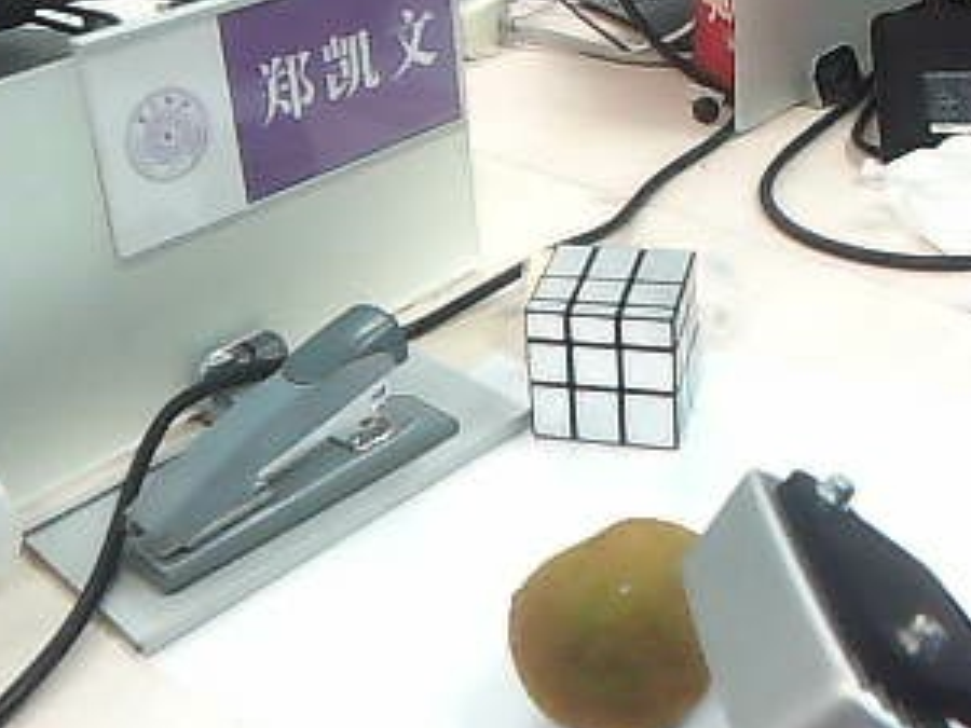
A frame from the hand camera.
Input: would the stapler seen at (x=305, y=438) be more than 0.027 m across
Output: Yep
Input: Length of the stapler seen at (x=305, y=438)? (Unit: m) Leave out the unit.
Output: 0.109
Input: Estimate the camera's range to the stapler seen at (x=305, y=438). (Unit: m) Leave out the unit.
Output: 0.532
